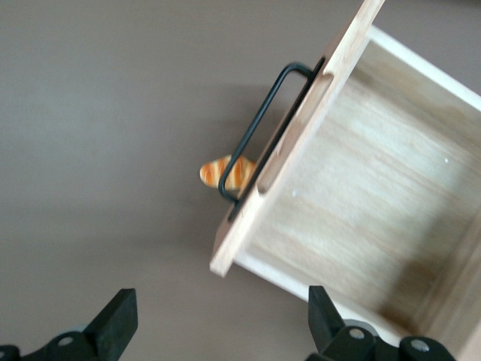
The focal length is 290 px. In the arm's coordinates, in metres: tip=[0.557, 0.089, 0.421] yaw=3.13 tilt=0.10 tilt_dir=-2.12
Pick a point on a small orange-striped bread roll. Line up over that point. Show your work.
Small orange-striped bread roll: at (213, 174)
Going straight down, the gripper lands at: (223, 227)
Gap right in the image ≈ -0.019 m
Gap up in the image ≈ 0.041 m
Image right, in the arm's axes = (cos(yaw), sin(yaw)) = (cos(3.13), sin(3.13)) = (-1.000, 0.012)
Image up, in the arm's axes = (-sin(yaw), cos(yaw)) = (-0.012, -1.000)
Move = gap right × image right + gap up × image up = -0.019 × (-1.000, 0.012) + 0.041 × (-0.012, -1.000) = (0.019, -0.041) m
Target = tip + move = (0.557, 0.089) + (0.019, -0.041) = (0.576, 0.048) m
Length of the move = √(0.019² + (-0.041)²) = 0.045 m
Lined up to begin with (within 0.02 m)? 0.045 ≥ 0.02, so no
